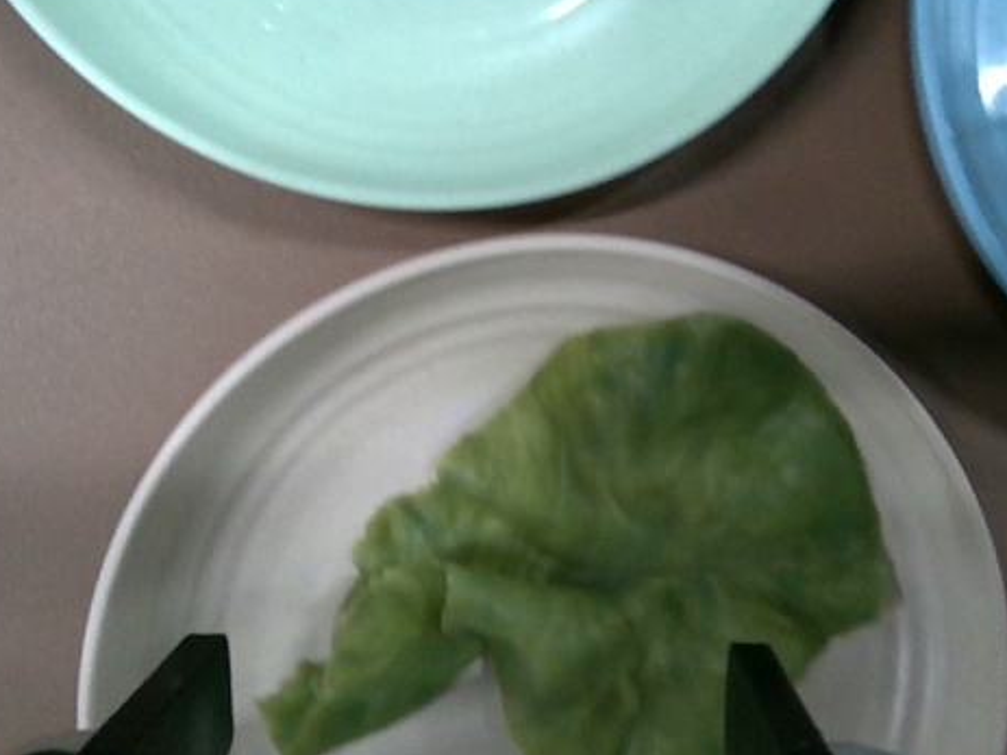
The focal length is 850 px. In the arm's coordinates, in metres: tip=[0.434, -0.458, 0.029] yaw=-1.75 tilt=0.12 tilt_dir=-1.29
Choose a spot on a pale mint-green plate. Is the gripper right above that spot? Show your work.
Pale mint-green plate: at (379, 18)
Spot straight below the gripper: (477, 656)
Gap right in the picture ≈ -0.018 m
Gap up in the picture ≈ 0.137 m
Picture right, in the arm's axes = (cos(yaw), sin(yaw)) = (cos(-1.75), sin(-1.75)) = (-0.178, -0.984)
Picture up, in the arm's axes = (-sin(yaw), cos(yaw)) = (0.984, -0.178)
Move = gap right * picture right + gap up * picture up = -0.018 * (-0.178, -0.984) + 0.137 * (0.984, -0.178) = (0.138, -0.007) m
Goal = tip + move = (0.434, -0.458) + (0.138, -0.007) = (0.572, -0.465) m
Distance to move = sqrt(0.138^2 + (-0.007)^2) = 0.138 m
Lined up (within 0.02 m)? 0.138 >= 0.02, so no
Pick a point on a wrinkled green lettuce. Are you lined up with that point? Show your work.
Wrinkled green lettuce: at (664, 505)
Spot straight below the gripper: (477, 656)
Gap right in the picture ≈ 0.043 m
Gap up in the picture ≈ 0.029 m
Picture right, in the arm's axes = (cos(yaw), sin(yaw)) = (cos(-1.75), sin(-1.75)) = (-0.178, -0.984)
Picture up, in the arm's axes = (-sin(yaw), cos(yaw)) = (0.984, -0.178)
Move = gap right * picture right + gap up * picture up = 0.043 * (-0.178, -0.984) + 0.029 * (0.984, -0.178) = (0.021, -0.047) m
Goal = tip + move = (0.434, -0.458) + (0.021, -0.047) = (0.455, -0.505) m
Distance to move = sqrt(0.021^2 + (-0.047)^2) = 0.051 m
Lined up (within 0.02 m)? 0.051 >= 0.02, so no
